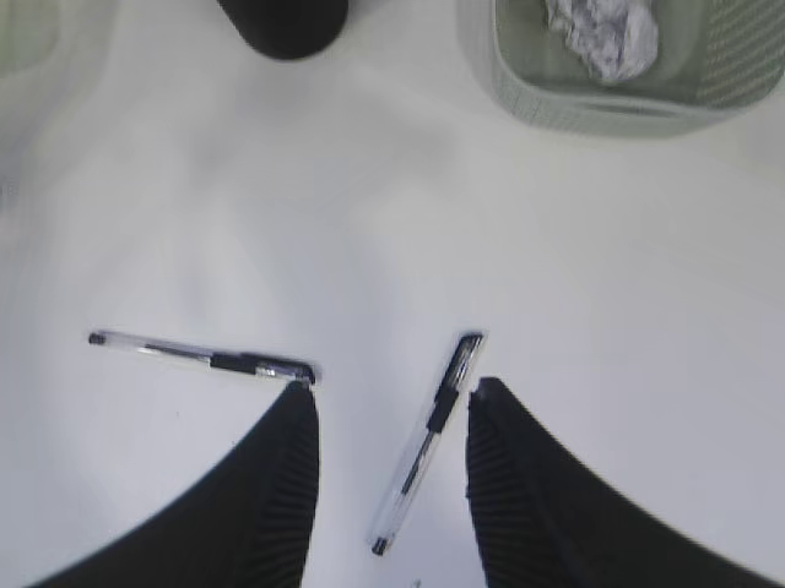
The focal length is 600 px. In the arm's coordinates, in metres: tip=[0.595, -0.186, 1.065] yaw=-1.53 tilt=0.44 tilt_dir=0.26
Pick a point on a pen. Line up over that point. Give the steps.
Pen: pixel (415, 459)
Where the gripper would land: (423, 312)
Error right in the picture ≈ -0.006 m
Error up in the picture ≈ -0.092 m
Picture right, in the arm's axes = (cos(yaw), sin(yaw)) = (cos(-1.53), sin(-1.53)) = (0.041, -0.999)
Picture up, in the arm's axes = (-sin(yaw), cos(yaw)) = (0.999, 0.041)
Move = error right × picture right + error up × picture up = -0.006 × (0.041, -0.999) + (-0.092) × (0.999, 0.041) = (-0.092, 0.002) m
New position = tip + move = (0.595, -0.186) + (-0.092, 0.002) = (0.503, -0.184) m
Length of the move = √((-0.092)² + 0.002²) = 0.092 m
Lined up already (within 0.02 m)? 0.092 ≥ 0.02, so no
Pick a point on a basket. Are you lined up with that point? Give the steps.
Basket: pixel (720, 61)
Where the gripper would land: (423, 312)
Error right in the picture ≈ 0.182 m
Error up in the picture ≈ 0.155 m
Picture right, in the arm's axes = (cos(yaw), sin(yaw)) = (cos(-1.53), sin(-1.53)) = (0.041, -0.999)
Picture up, in the arm's axes = (-sin(yaw), cos(yaw)) = (0.999, 0.041)
Move = error right × picture right + error up × picture up = 0.182 × (0.041, -0.999) + 0.155 × (0.999, 0.041) = (0.162, -0.175) m
New position = tip + move = (0.595, -0.186) + (0.162, -0.175) = (0.757, -0.361) m
Length of the move = √(0.162² + (-0.175)²) = 0.238 m
Lined up (within 0.02 m)? 0.238 ≥ 0.02, so no
